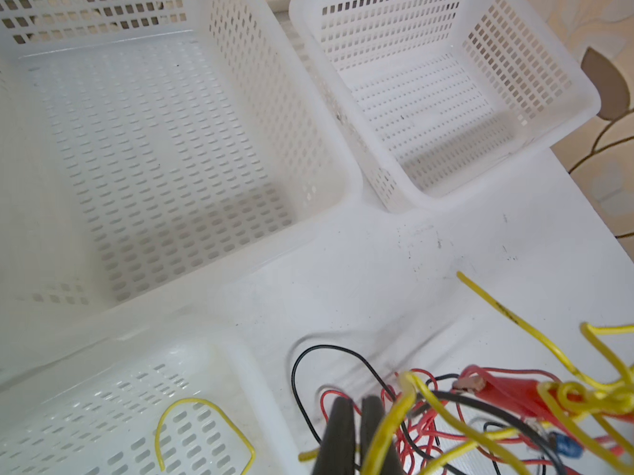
Quick one: depth of pixel (174, 250) in mm? No need to be exact. Return JSON. Answer: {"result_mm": 323}
Who's farther from the camera here, pixel (171, 309) or pixel (422, 88)? Return JSON. Answer: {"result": "pixel (422, 88)"}
I want the one farther from the camera, pixel (578, 161) or pixel (296, 394). Return JSON. Answer: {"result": "pixel (578, 161)"}
Along the viewing direction, how far away is pixel (304, 363) in mm? No need to be exact. Return JSON. Answer: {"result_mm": 312}
Pixel (527, 121) is how far from the camera in mm? No need to be exact. Return JSON. Answer: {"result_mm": 446}
If you stretched a string from pixel (296, 394) straight to pixel (174, 250), how long would it be in mm? No need to be exact. Return JSON. Answer: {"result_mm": 172}
